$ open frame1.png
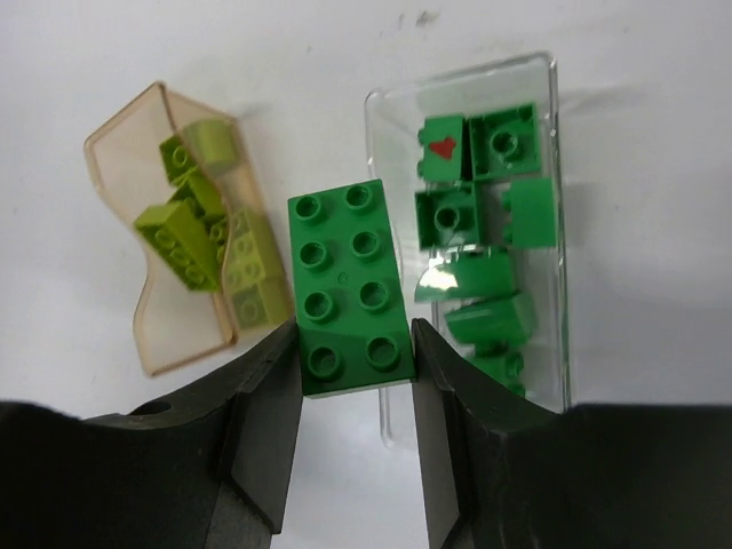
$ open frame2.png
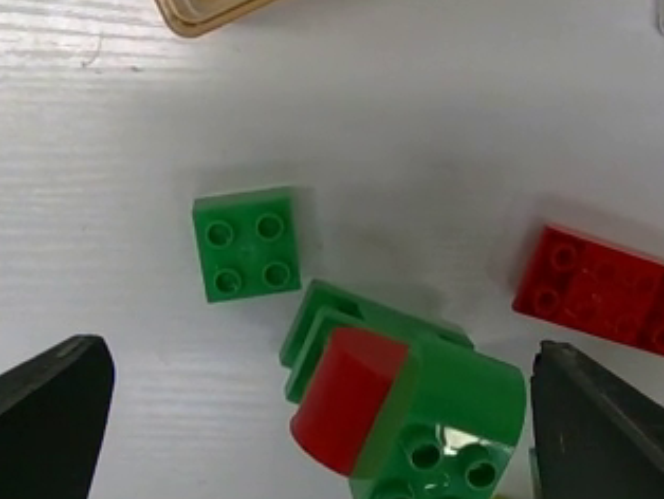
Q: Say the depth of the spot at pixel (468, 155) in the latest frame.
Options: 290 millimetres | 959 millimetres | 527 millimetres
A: 290 millimetres
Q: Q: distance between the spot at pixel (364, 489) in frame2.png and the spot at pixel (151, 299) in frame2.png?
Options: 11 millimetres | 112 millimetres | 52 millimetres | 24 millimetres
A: 112 millimetres
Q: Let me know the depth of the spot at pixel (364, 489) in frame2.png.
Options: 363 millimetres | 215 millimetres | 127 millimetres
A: 215 millimetres
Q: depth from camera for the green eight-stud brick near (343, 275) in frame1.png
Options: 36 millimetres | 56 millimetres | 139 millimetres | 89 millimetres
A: 139 millimetres
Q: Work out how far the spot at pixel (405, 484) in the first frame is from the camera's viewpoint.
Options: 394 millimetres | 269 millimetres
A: 269 millimetres
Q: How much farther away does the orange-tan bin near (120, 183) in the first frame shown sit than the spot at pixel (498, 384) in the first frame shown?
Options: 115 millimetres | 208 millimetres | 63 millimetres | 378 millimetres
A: 208 millimetres
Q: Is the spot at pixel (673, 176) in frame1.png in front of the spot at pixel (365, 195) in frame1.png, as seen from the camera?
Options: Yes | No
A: No
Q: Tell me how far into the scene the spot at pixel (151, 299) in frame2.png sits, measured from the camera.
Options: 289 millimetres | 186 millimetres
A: 289 millimetres
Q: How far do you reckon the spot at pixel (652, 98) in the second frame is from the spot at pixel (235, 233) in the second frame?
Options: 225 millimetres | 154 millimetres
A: 154 millimetres
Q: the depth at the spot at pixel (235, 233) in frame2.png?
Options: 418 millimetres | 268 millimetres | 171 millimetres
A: 268 millimetres
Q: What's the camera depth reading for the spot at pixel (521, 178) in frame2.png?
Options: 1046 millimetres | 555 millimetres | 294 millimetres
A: 294 millimetres
